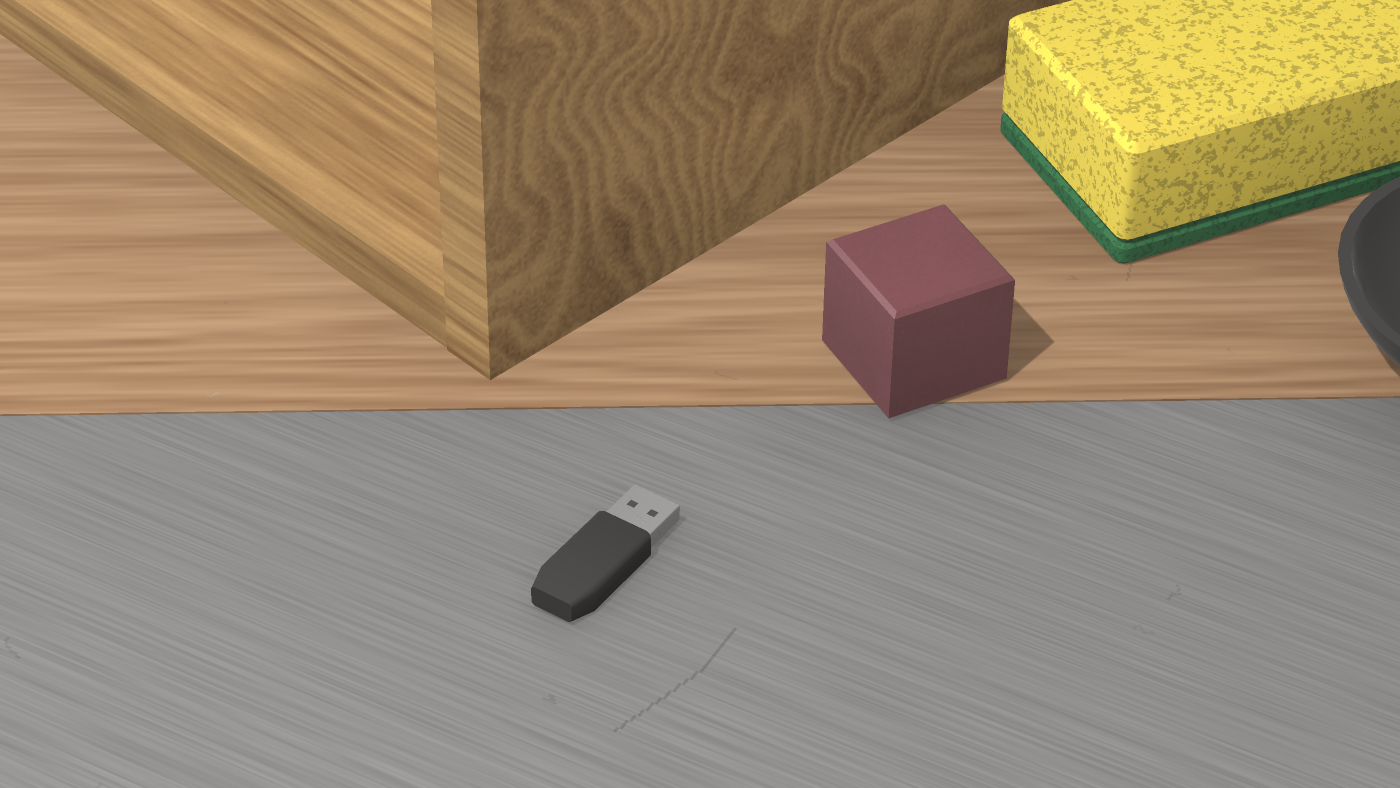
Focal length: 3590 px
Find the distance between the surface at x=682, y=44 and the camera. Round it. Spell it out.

eighty centimetres

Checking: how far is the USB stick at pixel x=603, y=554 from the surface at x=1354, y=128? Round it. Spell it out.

twenty-two centimetres

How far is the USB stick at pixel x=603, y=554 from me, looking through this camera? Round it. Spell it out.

seventy-six centimetres

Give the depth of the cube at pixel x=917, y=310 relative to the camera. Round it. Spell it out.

seventy-nine centimetres

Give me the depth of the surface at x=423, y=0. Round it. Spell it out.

ninety centimetres

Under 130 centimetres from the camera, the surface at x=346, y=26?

yes

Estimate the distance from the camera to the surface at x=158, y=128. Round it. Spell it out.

eighty-eight centimetres

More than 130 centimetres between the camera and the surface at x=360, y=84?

no

